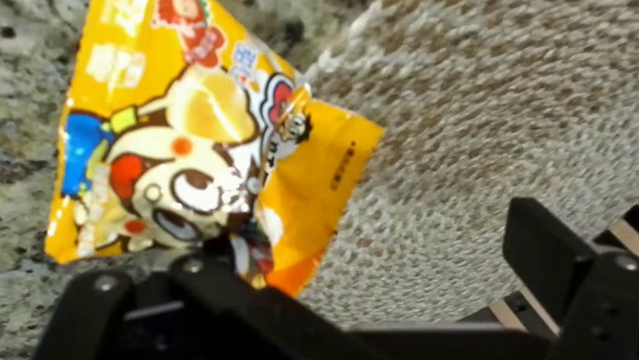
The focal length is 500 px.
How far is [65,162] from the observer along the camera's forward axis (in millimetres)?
124

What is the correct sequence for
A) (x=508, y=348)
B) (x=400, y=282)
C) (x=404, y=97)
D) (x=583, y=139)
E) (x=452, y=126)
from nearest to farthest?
(x=508, y=348)
(x=404, y=97)
(x=452, y=126)
(x=583, y=139)
(x=400, y=282)

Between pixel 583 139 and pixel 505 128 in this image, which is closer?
pixel 505 128

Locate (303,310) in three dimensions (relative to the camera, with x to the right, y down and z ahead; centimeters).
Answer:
(-0.3, 2.4, 9.2)

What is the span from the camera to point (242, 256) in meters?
0.138

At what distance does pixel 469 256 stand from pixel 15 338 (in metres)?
0.291

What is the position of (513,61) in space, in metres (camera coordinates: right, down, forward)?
(0.086, -0.053, 0.228)

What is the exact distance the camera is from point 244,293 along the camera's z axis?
0.326ft

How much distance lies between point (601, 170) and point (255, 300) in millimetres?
335

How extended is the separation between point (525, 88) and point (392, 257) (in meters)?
0.129

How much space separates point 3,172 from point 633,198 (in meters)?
0.450

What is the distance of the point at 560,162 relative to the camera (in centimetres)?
32.0

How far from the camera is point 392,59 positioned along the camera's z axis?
19.5 centimetres

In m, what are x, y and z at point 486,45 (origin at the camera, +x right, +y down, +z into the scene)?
(0.070, -0.056, 0.213)

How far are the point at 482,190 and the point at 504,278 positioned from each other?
0.166 m

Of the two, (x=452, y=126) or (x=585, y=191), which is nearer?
(x=452, y=126)

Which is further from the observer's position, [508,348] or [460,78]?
[460,78]

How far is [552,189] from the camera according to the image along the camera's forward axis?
13.60 inches

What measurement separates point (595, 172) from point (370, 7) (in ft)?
0.829

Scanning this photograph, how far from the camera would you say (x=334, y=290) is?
32.0cm

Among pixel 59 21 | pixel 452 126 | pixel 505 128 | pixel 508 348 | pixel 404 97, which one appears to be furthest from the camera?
pixel 505 128

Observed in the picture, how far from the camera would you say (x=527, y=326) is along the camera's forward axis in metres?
0.674

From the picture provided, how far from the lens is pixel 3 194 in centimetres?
16.7
